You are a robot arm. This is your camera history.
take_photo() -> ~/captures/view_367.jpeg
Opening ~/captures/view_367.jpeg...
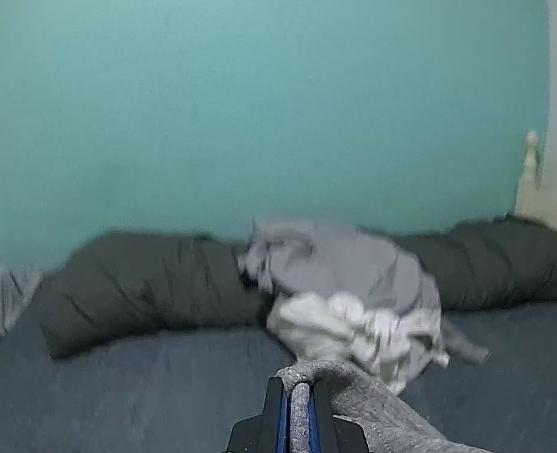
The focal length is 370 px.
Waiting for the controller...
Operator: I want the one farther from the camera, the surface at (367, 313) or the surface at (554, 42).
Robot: surface at (554, 42)
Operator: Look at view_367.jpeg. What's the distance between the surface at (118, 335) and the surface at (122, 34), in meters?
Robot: 0.949
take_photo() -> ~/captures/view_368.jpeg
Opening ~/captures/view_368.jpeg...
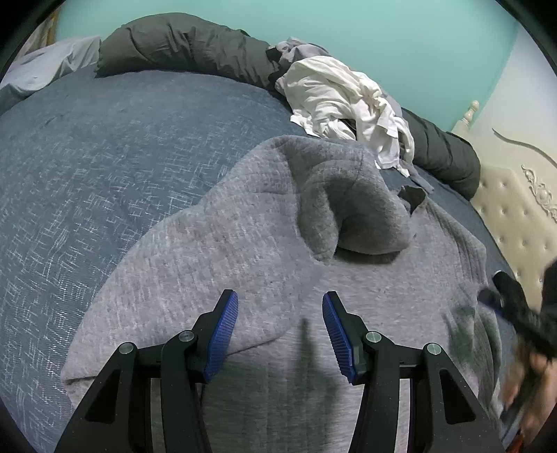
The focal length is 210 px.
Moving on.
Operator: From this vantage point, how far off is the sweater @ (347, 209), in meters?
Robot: 0.181
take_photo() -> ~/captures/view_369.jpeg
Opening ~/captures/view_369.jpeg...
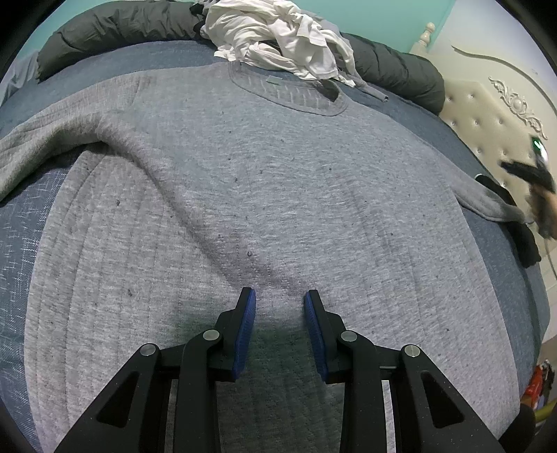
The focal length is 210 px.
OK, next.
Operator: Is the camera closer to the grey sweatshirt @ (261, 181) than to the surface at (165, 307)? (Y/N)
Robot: N.
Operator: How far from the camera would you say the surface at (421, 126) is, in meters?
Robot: 0.499
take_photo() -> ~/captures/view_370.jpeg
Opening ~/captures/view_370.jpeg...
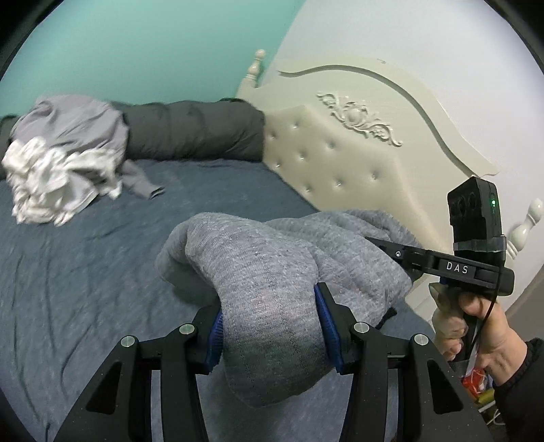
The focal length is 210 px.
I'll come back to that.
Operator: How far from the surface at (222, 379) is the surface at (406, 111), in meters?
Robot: 0.776
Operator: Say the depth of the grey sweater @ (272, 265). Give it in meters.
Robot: 0.110
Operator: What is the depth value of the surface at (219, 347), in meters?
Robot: 0.082
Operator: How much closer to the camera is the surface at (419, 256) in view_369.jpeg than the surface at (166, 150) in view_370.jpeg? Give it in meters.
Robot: 0.484
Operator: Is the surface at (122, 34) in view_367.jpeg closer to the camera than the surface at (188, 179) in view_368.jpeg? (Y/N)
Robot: N.
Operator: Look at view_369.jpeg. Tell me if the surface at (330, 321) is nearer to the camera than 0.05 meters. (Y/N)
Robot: N.
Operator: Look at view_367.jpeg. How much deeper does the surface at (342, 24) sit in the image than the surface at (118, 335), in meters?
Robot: 0.187
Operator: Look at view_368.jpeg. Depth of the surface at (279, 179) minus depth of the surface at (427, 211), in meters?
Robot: -0.173
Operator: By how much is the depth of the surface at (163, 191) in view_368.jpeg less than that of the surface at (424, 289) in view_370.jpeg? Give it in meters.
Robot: 0.346
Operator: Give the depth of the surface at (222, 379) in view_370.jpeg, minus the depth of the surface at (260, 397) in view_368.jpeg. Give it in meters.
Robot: 0.161
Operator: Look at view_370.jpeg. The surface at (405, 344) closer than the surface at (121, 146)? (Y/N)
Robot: Y.
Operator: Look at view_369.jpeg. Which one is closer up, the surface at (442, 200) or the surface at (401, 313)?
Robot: surface at (401, 313)
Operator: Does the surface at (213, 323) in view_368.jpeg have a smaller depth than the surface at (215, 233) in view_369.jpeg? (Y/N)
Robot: Y.
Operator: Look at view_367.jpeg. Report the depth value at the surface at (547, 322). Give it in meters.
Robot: 0.945
